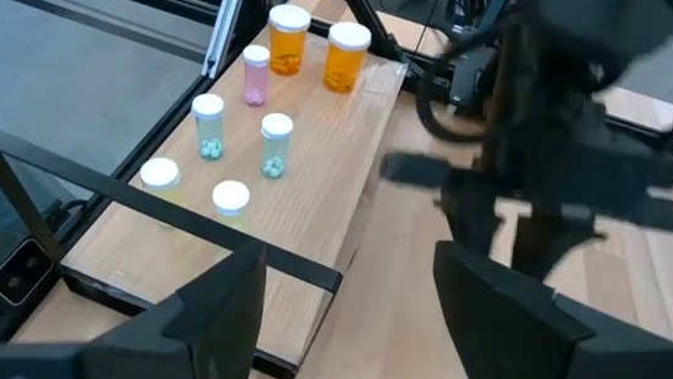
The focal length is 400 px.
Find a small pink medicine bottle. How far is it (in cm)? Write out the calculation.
Location: (255, 54)
Edge pixels: (256, 45), (256, 106)
Apparent size = 106 - 45 = 61 px
Actual size ~ 6.4 cm
Depth = focal length * actual size / apparent size = 400 * 6.4 / 61 = 42.0 cm
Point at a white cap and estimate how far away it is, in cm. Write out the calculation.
Location: (291, 18)
Edge pixels: (270, 18), (311, 18)
Apparent size = 311 - 270 = 41 px
Actual size ~ 4.5 cm
Depth = focal length * actual size / apparent size = 400 * 4.5 / 41 = 43.9 cm
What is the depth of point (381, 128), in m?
0.452
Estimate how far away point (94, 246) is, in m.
0.317
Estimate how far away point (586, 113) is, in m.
0.226
